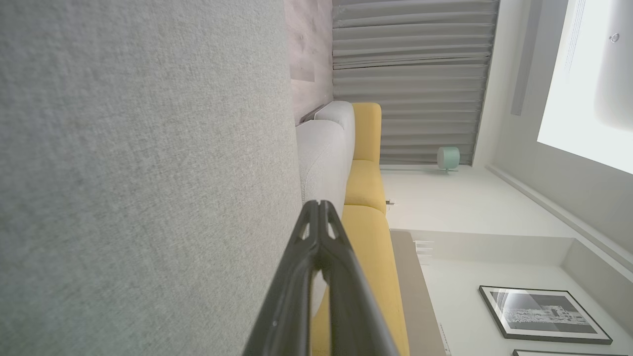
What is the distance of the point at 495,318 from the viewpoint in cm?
150.6

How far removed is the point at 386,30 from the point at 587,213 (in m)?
2.914

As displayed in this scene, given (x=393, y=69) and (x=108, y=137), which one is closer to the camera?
(x=108, y=137)

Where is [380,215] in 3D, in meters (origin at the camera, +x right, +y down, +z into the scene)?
(0.448, 0.186, 1.707)

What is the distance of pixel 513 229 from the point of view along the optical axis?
197.2 centimetres

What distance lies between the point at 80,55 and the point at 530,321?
2.147 meters

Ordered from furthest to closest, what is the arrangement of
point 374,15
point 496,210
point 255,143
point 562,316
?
point 374,15
point 496,210
point 562,316
point 255,143

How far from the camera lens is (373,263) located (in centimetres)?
120.5

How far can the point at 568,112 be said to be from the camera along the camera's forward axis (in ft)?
7.252

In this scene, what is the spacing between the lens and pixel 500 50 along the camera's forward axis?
9.607 ft

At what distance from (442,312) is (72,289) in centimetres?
194.1

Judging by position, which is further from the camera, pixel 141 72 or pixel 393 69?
pixel 393 69

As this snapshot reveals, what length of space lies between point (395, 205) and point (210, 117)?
97.16 inches

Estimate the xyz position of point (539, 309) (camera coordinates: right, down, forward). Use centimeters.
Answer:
(146.1, 79.2, 150.7)

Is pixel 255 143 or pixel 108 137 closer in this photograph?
pixel 108 137

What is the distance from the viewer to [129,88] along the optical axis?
109 mm

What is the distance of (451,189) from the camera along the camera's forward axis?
9.153 feet

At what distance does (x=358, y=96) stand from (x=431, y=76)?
991 mm

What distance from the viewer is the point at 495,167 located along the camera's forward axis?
3.291m

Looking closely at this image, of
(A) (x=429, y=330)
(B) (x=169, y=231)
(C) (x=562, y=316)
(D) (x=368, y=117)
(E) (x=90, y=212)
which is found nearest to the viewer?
(E) (x=90, y=212)

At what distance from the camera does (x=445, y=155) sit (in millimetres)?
3051

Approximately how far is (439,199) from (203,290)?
9.055 feet

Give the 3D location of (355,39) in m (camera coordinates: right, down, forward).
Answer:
(0.529, -2.011, 3.212)
